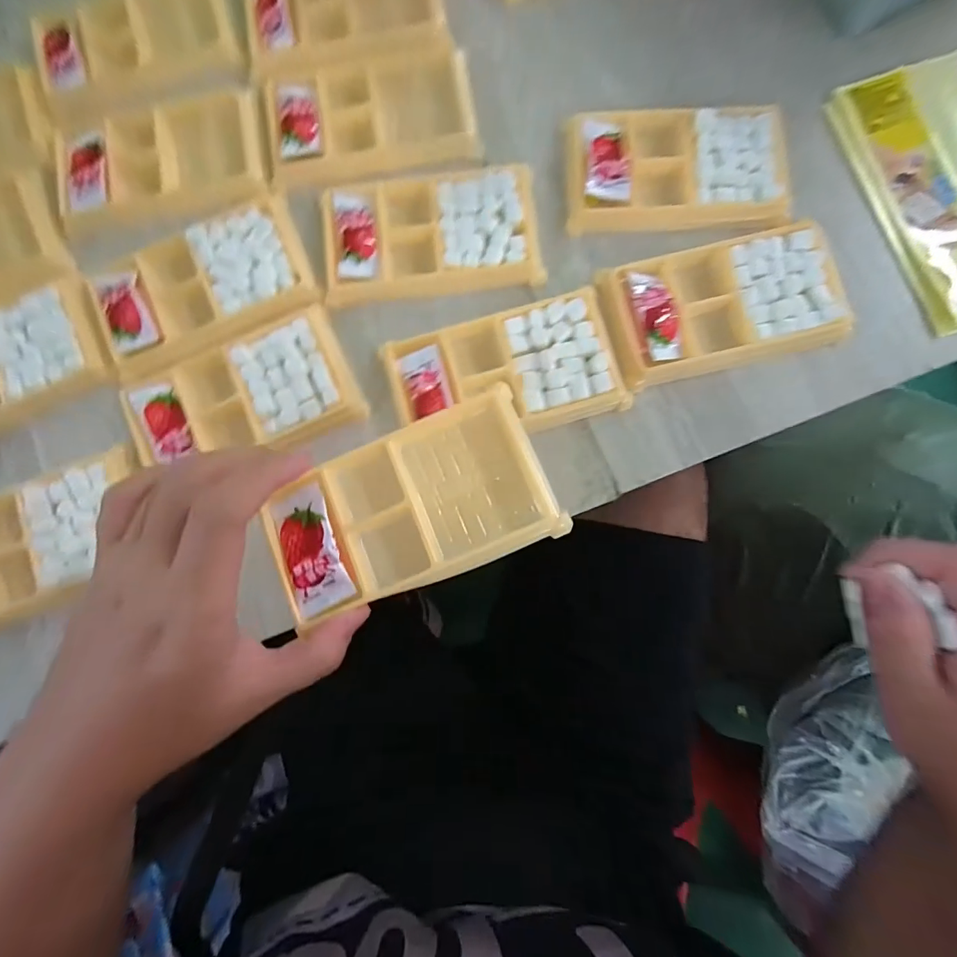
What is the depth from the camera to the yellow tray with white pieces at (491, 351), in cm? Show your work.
Edges: (393, 402), (610, 341)
Real span parallel to the image plane ≈ 13.4 cm
Apparent span = sqrt((610 - 393)^2 + (402 - 341)^2) = 225 px
Focal length ≈ 450 px
Distance = focal length * real span / apparent span = 450 * 13.4 / 225 = 26.8 cm
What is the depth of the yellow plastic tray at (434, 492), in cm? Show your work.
Edges: (275, 560), (538, 459)
Real span parallel to the image plane ≈ 13.4 cm
Apparent span = sqrt((538 - 275)^2 + (560 - 459)^2) = 282 px
Distance = focal length * real span / apparent span = 450 * 13.4 / 282 = 21.4 cm
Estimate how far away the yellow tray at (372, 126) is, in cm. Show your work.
Edges: (265, 134), (473, 98)
Real span parallel to the image plane ≈ 13.6 cm
Apparent span = sqrt((473 - 265)^2 + (134 - 98)^2) = 211 px
Distance = focal length * real span / apparent span = 450 * 13.6 / 211 = 29.0 cm
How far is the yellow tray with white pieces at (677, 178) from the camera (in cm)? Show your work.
Edges: (565, 174), (787, 164)
Real span parallel to the image plane ≈ 13.8 cm
Apparent span = sqrt((787 - 565)^2 + (174 - 164)^2) = 222 px
Distance = focal length * real span / apparent span = 450 * 13.8 / 222 = 28.0 cm
